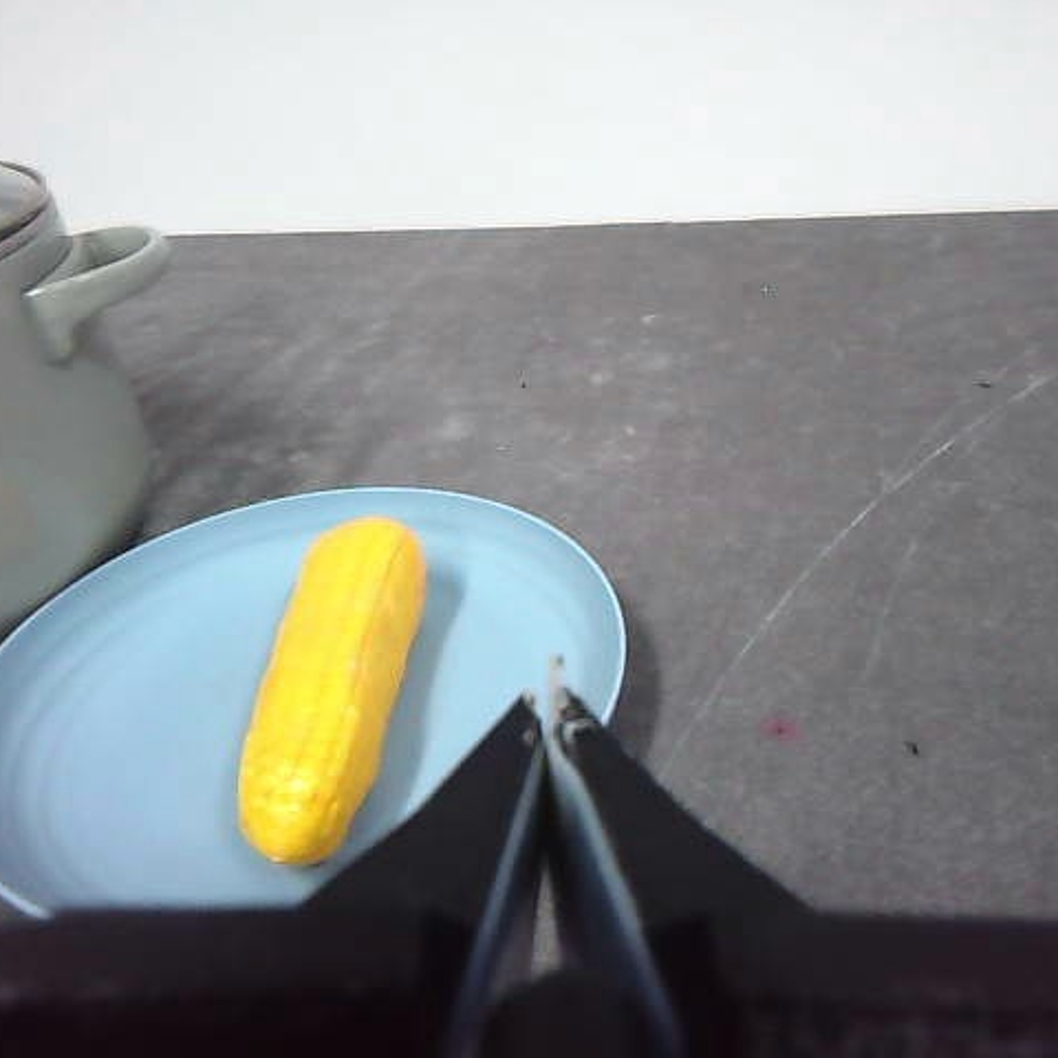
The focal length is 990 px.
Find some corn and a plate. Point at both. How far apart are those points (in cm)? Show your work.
Corn: at (327, 693), depth ~ 26.9 cm
Plate: at (87, 783), depth ~ 29.2 cm
Difference in the image plane ~ 8.1 cm
Depth difference = 29.2 - 26.9 = 2.3 cm
Total distance = sqrt(difference in the image plane**2 + depth difference**2) = sqrt(8.1**2 + 2.3**2) = 8.4 cm
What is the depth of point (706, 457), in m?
0.441
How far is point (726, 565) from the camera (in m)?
0.370
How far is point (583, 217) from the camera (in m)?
0.762
